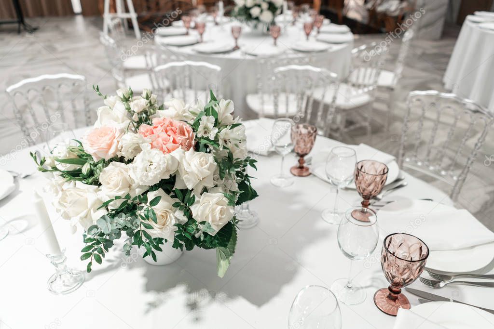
- At what distance from the camera does the white plate at 309,46 appear?
- 10.8 ft
- What's the overall length of the white plate at 309,46?
- 0.9 ft
